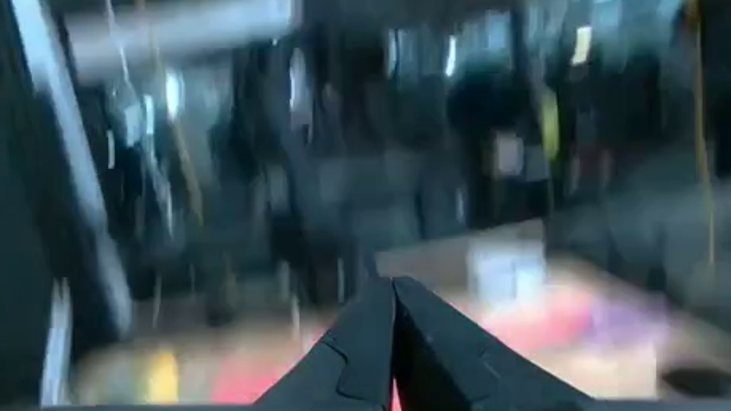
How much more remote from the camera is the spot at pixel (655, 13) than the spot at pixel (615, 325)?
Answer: About 6.5 feet
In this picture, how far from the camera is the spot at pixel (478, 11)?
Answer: About 9.8 feet
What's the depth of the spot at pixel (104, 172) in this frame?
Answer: About 11.2 feet
